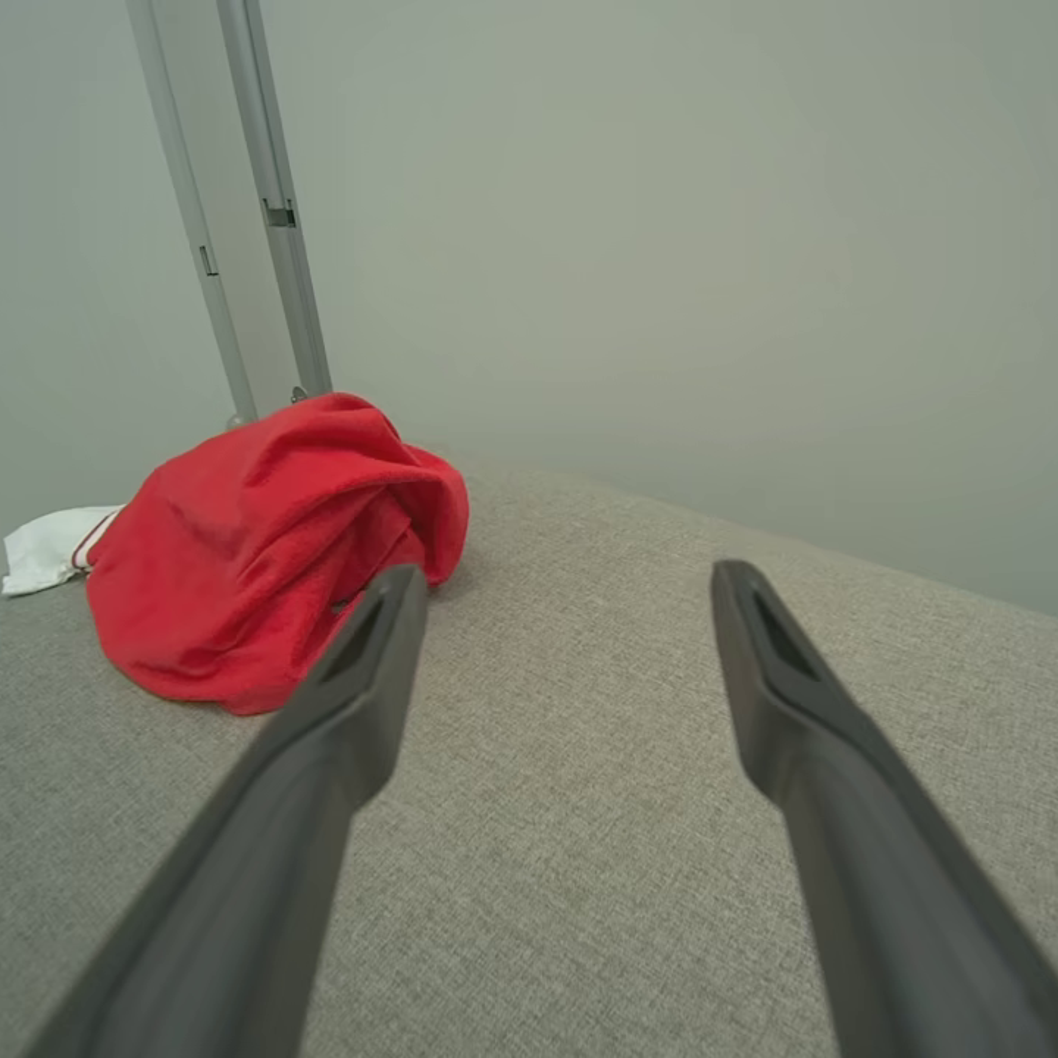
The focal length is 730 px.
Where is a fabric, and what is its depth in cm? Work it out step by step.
Position in the image: (303, 501)
Opposite edges: (118, 663), (404, 445)
Apparent size = √((404 - 118)² + (663 - 445)²) = 360 px
True size ≈ 15.2 cm
Distance = focal length × true size / apparent size = 730 × 15.2 / 360 = 30.8 cm
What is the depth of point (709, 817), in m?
0.229
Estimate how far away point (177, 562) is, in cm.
32.5
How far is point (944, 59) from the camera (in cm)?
45.9
